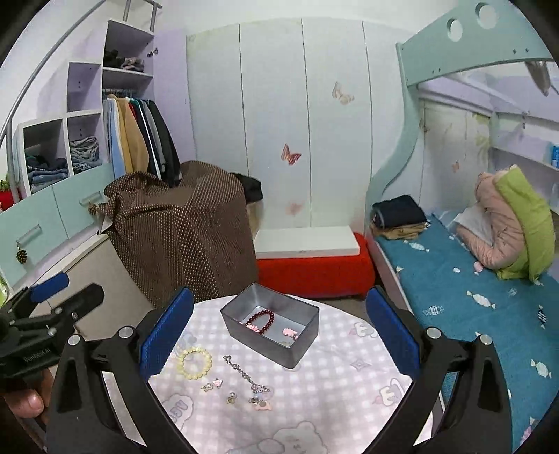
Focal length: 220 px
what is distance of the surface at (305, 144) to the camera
1.25 m.
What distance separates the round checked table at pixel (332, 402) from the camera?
0.23 m.
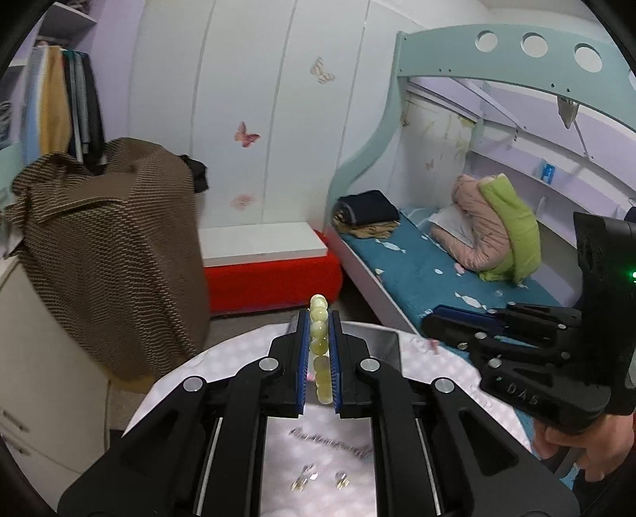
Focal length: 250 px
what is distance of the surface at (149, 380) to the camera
0.60 m.
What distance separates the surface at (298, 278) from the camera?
1.20 m.
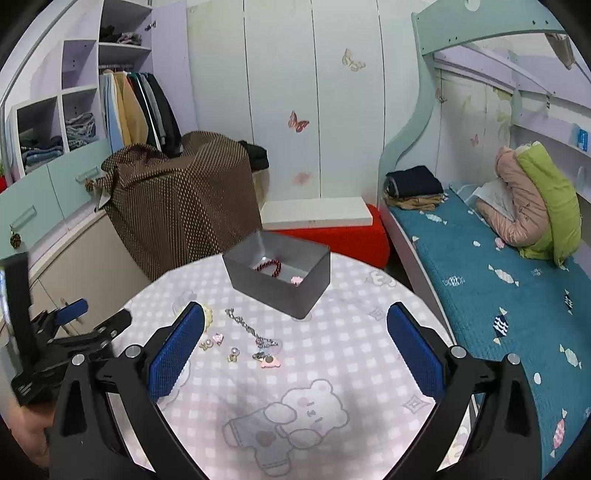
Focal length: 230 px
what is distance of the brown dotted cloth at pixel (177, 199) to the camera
0.66 m.
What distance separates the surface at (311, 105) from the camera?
1.14 m.
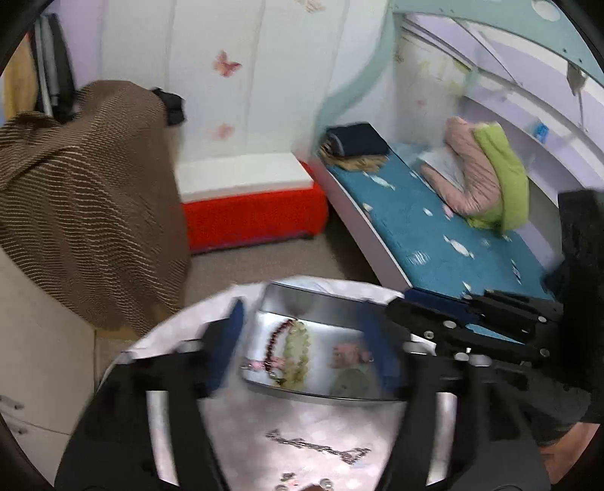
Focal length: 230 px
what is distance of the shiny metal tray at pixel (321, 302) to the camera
0.22 m.
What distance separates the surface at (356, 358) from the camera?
0.23 m.
